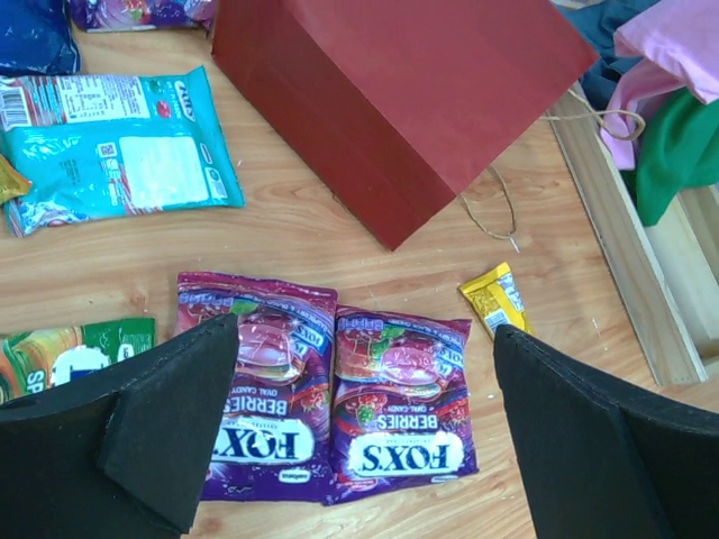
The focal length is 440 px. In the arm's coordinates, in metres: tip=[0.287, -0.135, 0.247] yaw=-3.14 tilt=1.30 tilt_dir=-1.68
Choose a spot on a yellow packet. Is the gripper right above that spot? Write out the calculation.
Yellow packet: at (492, 294)
Spot straight below the gripper: (258, 399)
Error right in the picture ~ 0.226 m
Error up in the picture ~ 0.123 m
Picture right, in the arm's axes = (cos(yaw), sin(yaw)) = (cos(-3.14), sin(-3.14)) = (-1.000, -0.002)
Picture up, in the arm's axes = (-sin(yaw), cos(yaw)) = (0.002, -1.000)
Move = error right * picture right + error up * picture up = 0.226 * (-1.000, -0.002) + 0.123 * (0.002, -1.000) = (-0.226, -0.123) m
Target = tip + move = (0.287, -0.135) + (-0.226, -0.123) = (0.061, -0.258) m
Length of the move = sqrt((-0.226)**2 + (-0.123)**2) = 0.257 m
Lined up (within 0.02 m)? 0.257 >= 0.02, so no
